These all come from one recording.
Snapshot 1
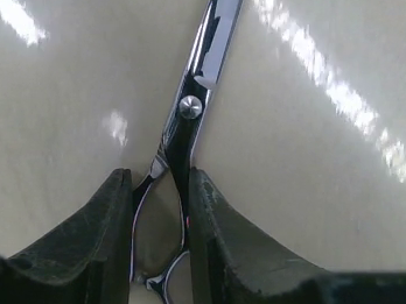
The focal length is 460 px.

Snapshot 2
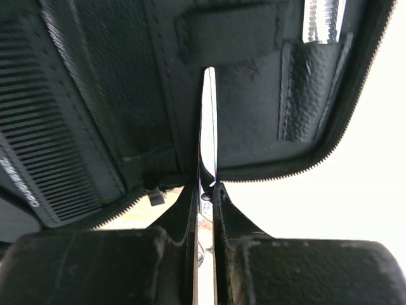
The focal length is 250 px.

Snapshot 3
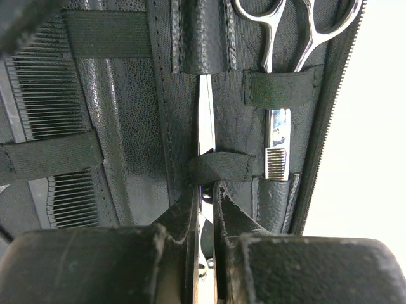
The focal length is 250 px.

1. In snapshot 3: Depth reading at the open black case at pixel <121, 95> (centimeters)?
11.3
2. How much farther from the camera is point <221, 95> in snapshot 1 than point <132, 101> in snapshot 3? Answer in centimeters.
2.8
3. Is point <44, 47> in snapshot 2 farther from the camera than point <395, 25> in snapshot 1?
No.
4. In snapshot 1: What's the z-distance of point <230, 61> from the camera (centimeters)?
14.1
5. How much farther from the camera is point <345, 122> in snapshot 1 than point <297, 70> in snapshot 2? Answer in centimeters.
3.9
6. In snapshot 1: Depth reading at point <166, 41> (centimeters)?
13.9
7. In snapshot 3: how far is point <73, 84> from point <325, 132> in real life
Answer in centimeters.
12.6
